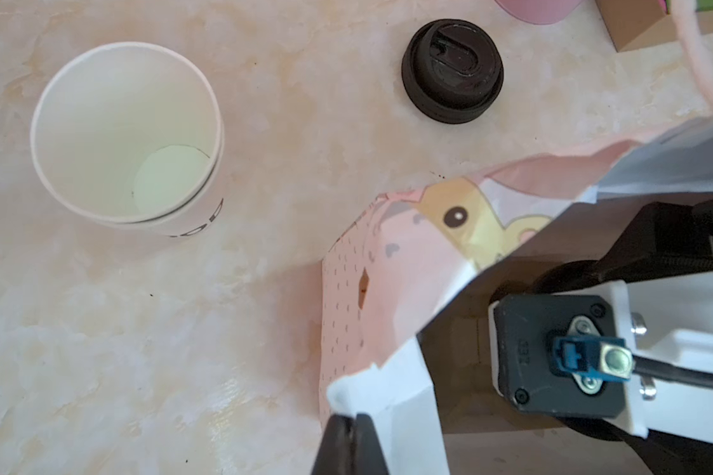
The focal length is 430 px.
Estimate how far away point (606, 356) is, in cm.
11.1
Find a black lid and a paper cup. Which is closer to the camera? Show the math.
Black lid: at (453, 62), depth ≈ 36.6 cm
Paper cup: at (127, 120), depth ≈ 26.5 cm
Comparison: 26.5 < 36.6
Closer to the camera: paper cup
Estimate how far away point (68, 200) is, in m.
0.20
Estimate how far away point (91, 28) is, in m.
0.35
